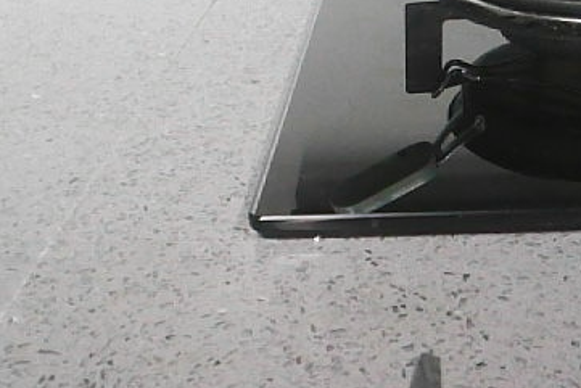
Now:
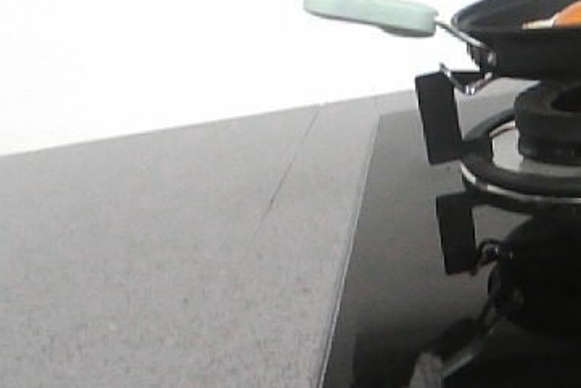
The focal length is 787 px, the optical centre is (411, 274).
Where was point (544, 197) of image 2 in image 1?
[524, 12]
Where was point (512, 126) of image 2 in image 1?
out of view
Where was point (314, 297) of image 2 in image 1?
[264, 88]
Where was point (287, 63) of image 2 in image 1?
out of view
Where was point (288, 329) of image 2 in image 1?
[234, 117]
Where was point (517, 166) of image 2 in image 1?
out of view
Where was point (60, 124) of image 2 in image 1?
out of view
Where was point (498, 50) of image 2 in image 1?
out of view
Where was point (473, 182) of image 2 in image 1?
out of view
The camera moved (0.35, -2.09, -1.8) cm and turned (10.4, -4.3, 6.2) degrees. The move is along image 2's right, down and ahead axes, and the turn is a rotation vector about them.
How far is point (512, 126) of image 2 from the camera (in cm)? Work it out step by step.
In image 1: out of view, so can't triangulate
Estimated depth ≈ 49.2 cm
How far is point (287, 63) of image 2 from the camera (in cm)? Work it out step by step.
In image 1: out of view, so can't triangulate
Estimated depth ≈ 70.4 cm
